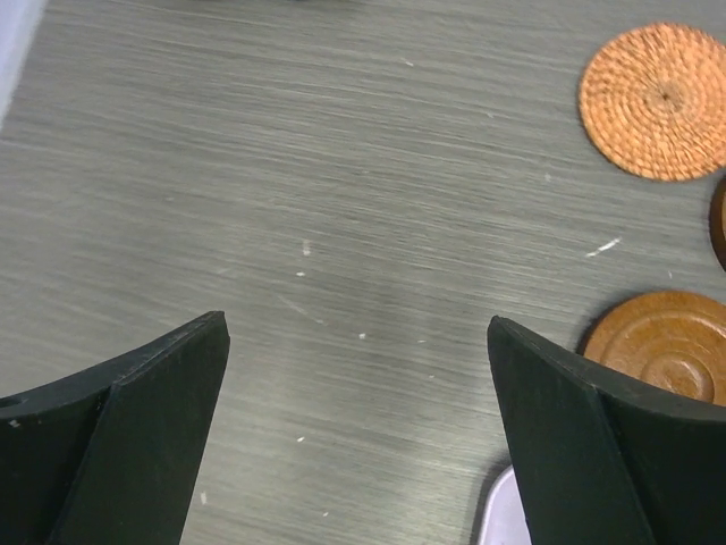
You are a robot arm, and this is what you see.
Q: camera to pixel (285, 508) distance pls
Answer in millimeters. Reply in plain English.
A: Looks like 264 millimeters.
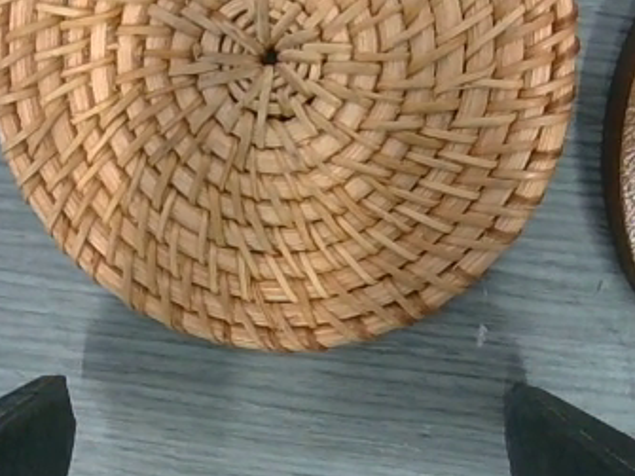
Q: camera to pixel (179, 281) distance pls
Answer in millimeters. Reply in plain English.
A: Looks like 144 millimeters.
